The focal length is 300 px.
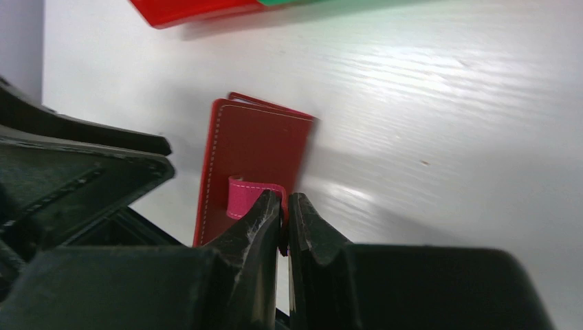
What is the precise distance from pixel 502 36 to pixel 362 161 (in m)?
0.096

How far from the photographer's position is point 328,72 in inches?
7.80

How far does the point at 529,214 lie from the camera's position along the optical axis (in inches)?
5.68

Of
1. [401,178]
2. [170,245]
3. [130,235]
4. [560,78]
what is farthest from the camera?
[130,235]

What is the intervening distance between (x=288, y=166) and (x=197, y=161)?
0.116 m

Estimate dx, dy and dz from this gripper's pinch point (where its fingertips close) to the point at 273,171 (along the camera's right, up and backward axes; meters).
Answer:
(-0.008, 0.013, -0.039)

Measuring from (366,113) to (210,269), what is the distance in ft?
0.543

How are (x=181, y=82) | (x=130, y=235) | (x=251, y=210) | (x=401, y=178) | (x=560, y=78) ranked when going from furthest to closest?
(x=130, y=235)
(x=181, y=82)
(x=401, y=178)
(x=560, y=78)
(x=251, y=210)

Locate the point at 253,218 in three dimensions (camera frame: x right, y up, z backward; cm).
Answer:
(-1.2, -1.9, -10.2)

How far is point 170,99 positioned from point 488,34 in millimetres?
261

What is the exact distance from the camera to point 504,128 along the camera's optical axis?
0.484 ft

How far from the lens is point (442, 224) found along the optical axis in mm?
166

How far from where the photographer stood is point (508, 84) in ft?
0.477

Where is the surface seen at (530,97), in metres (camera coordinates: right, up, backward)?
(0.116, 0.032, -0.141)

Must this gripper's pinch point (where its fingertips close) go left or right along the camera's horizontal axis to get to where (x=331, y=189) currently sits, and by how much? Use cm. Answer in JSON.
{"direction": "right", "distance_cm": 3.1}

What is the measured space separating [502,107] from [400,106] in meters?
0.050

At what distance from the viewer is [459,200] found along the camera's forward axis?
16.0cm

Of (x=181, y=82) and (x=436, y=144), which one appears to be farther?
(x=181, y=82)

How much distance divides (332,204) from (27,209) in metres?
0.170

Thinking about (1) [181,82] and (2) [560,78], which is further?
(1) [181,82]

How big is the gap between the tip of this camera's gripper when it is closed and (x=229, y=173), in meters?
0.036

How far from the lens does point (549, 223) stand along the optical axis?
0.461 feet

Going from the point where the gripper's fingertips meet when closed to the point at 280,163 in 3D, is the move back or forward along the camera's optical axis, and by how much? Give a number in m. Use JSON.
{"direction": "forward", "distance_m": 0.042}

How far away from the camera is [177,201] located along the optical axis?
0.971ft

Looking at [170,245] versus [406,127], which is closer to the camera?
[406,127]

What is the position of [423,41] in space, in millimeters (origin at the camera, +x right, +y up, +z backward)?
(75, 69, -165)

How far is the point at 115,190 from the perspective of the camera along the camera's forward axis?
162 mm
